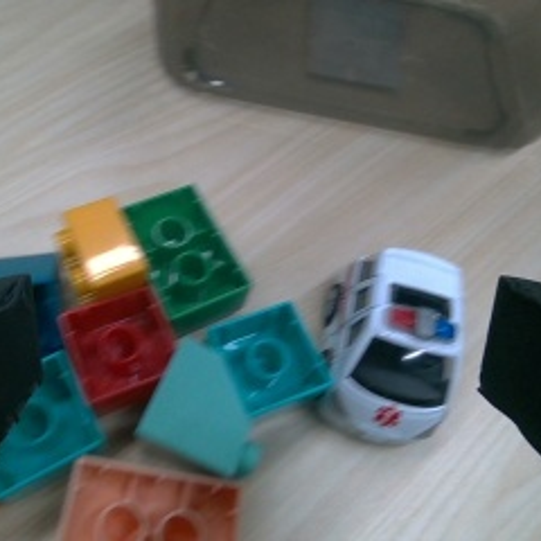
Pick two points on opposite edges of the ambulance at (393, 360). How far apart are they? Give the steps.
Actual size ≈ 6.5 cm
Endpoints: (393, 249), (393, 442)
Apparent size = 442 - 249 = 193 px
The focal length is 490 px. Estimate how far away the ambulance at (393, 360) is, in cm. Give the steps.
Distance = focal length * actual size / apparent size = 490 * 6.5 / 193 = 16.5 cm
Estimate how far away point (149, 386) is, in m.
0.15
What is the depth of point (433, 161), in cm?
24.1
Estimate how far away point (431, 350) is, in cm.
14.9
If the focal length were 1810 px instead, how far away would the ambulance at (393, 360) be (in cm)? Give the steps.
Distance = focal length * actual size / apparent size = 1810 * 6.5 / 193 = 61.0 cm
